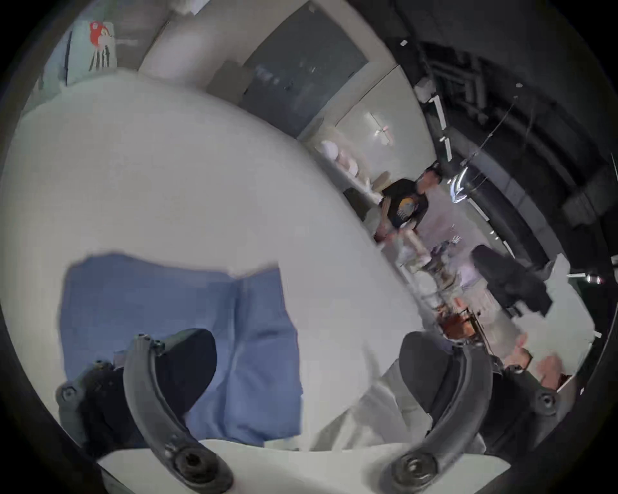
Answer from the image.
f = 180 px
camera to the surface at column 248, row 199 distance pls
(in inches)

13.4 in.

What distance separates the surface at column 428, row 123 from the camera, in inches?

127.1 in.

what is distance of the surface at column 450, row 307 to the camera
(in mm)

2558 mm.

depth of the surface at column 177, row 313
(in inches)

5.4 in.

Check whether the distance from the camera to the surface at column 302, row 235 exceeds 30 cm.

Yes.

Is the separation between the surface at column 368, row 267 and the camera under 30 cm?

No.

